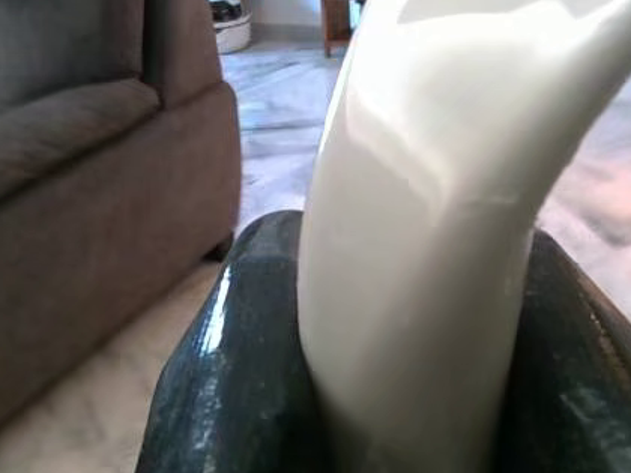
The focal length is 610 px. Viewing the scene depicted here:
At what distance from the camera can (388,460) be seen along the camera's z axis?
0.06m

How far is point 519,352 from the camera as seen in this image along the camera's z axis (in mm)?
64

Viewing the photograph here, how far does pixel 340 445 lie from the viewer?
64 mm

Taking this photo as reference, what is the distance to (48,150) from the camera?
97.7cm

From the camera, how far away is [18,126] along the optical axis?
38.46 inches
